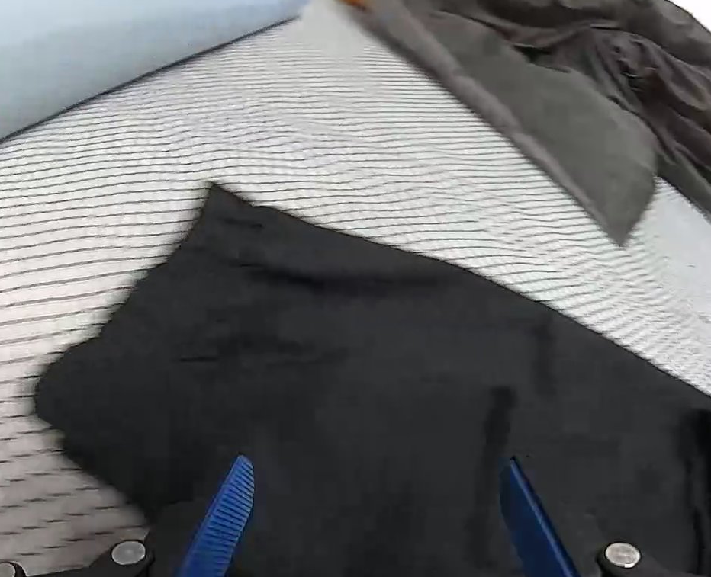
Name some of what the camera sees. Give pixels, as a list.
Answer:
- mattress [461,118]

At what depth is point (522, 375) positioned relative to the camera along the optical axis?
0.254m

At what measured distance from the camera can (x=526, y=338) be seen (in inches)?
10.83

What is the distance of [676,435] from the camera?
0.265 m

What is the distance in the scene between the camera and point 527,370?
0.258m

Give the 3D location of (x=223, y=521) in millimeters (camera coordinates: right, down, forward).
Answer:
(-27, 46, 83)

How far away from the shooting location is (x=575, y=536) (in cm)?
7.2

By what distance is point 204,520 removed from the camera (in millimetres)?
77

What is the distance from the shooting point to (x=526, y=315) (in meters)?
0.288

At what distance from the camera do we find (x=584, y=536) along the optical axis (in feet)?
0.234

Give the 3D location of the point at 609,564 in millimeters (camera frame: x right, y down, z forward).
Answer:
(43, 46, 61)
